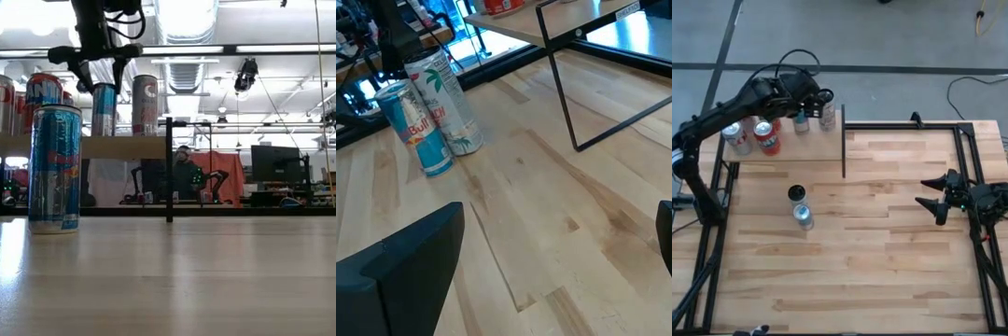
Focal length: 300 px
> Looking at the gripper, is the white can at 454,111 off to its left or its right?
1. left 2. right
1
> How far in front of the end effector tip, along its axis, is the white can at 454,111?
1. 716 mm 2. 345 mm 3. 167 mm
2
